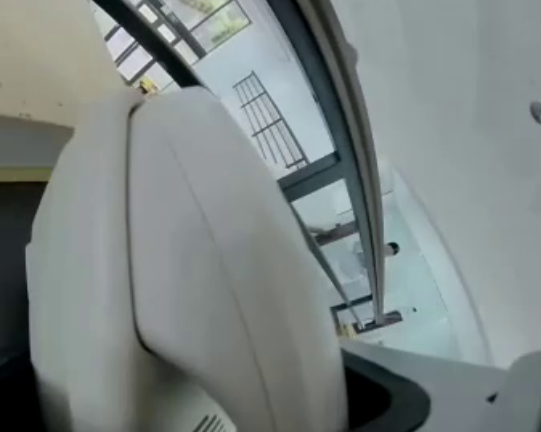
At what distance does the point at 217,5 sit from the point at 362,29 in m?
3.657

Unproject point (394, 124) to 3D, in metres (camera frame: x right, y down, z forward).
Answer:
(2.272, -1.594, 4.364)

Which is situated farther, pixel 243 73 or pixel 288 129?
pixel 243 73

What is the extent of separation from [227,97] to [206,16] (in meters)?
2.276

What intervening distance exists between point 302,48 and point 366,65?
5.741m

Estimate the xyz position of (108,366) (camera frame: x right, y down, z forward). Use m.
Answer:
(-0.044, 0.046, 0.053)

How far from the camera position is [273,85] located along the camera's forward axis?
6.153 meters

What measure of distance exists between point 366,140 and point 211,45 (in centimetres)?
723.0

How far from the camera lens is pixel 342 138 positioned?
0.495m

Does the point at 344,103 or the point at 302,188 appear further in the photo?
the point at 302,188

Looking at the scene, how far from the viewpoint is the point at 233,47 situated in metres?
6.029

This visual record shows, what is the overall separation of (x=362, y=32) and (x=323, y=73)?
540.2cm

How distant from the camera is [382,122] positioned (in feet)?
14.704

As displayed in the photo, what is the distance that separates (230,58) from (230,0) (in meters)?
1.554

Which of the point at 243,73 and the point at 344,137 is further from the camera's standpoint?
the point at 243,73

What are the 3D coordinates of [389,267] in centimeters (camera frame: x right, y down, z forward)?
(244.3, 99.8, 504.0)

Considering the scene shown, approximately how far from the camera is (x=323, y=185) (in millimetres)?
616

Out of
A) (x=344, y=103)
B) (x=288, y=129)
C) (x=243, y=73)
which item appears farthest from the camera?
(x=243, y=73)

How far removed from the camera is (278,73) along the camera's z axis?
6.301 metres

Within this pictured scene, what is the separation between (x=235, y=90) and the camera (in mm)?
6636

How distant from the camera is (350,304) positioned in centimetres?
176.0

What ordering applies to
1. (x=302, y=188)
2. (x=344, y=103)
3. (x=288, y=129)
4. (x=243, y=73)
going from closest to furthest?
(x=344, y=103) < (x=302, y=188) < (x=288, y=129) < (x=243, y=73)

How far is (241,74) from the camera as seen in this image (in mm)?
6612
